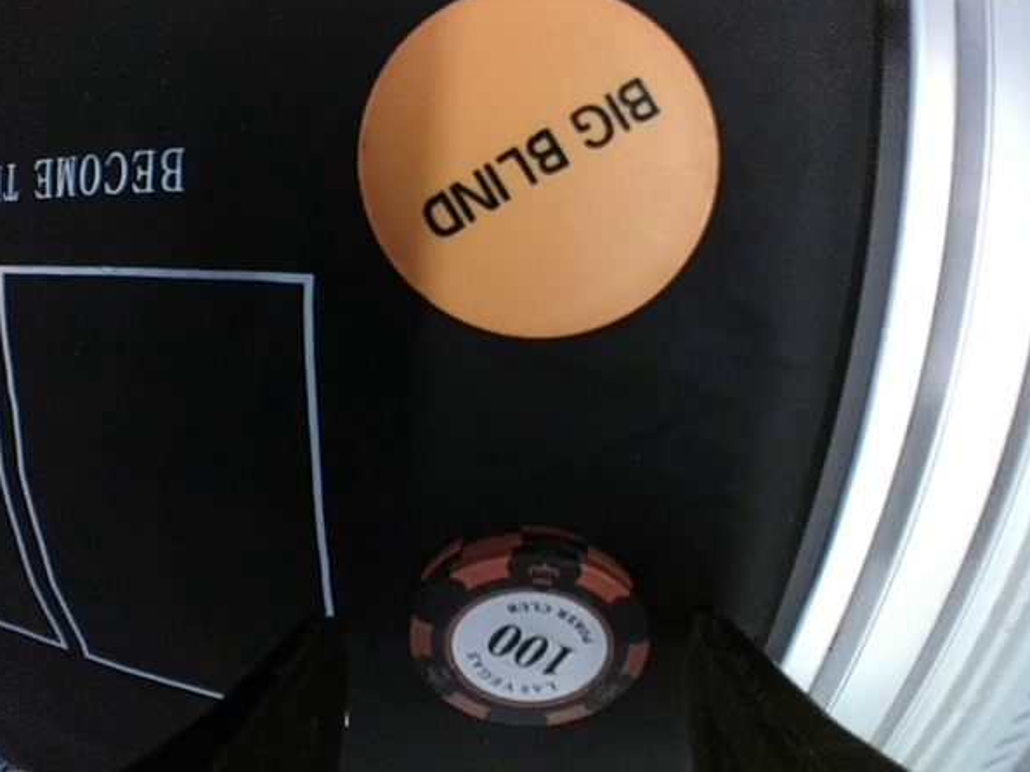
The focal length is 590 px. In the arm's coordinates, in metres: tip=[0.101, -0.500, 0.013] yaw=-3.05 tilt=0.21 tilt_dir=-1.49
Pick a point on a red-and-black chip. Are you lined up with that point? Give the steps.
Red-and-black chip: pixel (529, 634)
Where the gripper would land: (515, 647)
Error right in the image ~ 0.003 m
Error up in the image ~ 0.007 m
Image right, in the arm's axes = (cos(yaw), sin(yaw)) = (cos(-3.05), sin(-3.05)) = (-0.996, -0.091)
Image up, in the arm's axes = (-sin(yaw), cos(yaw)) = (0.091, -0.996)
Move = error right * image right + error up * image up = 0.003 * (-0.996, -0.091) + 0.007 * (0.091, -0.996) = (-0.002, -0.007) m
Target = tip + move = (0.101, -0.500) + (-0.002, -0.007) = (0.099, -0.507) m
Length of the move = sqrt((-0.002)**2 + (-0.007)**2) = 0.007 m
Lined up (within 0.02 m)? 0.007 < 0.02, so yes
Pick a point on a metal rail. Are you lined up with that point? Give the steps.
Metal rail: pixel (970, 287)
Where the gripper would land: (515, 647)
Error right in the image ~ 0.080 m
Error up in the image ~ 0.063 m
Image right, in the arm's axes = (cos(yaw), sin(yaw)) = (cos(-3.05), sin(-3.05)) = (-0.996, -0.091)
Image up, in the arm's axes = (-sin(yaw), cos(yaw)) = (0.091, -0.996)
Move = error right * image right + error up * image up = 0.080 * (-0.996, -0.091) + 0.063 * (0.091, -0.996) = (-0.074, -0.070) m
Target = tip + move = (0.101, -0.500) + (-0.074, -0.070) = (0.027, -0.570) m
Length of the move = sqrt((-0.074)**2 + (-0.070)**2) = 0.102 m
Lined up (within 0.02 m)? 0.102 >= 0.02, so no
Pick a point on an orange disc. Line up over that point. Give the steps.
Orange disc: pixel (540, 160)
Where the gripper would land: (515, 647)
Error right in the image ~ 0.004 m
Error up in the image ~ 0.078 m
Image right, in the arm's axes = (cos(yaw), sin(yaw)) = (cos(-3.05), sin(-3.05)) = (-0.996, -0.091)
Image up, in the arm's axes = (-sin(yaw), cos(yaw)) = (0.091, -0.996)
Move = error right * image right + error up * image up = 0.004 * (-0.996, -0.091) + 0.078 * (0.091, -0.996) = (0.003, -0.078) m
Target = tip + move = (0.101, -0.500) + (0.003, -0.078) = (0.104, -0.578) m
Length of the move = sqrt(0.003**2 + (-0.078)**2) = 0.078 m
Lined up to begin with (within 0.02 m)? 0.078 >= 0.02, so no
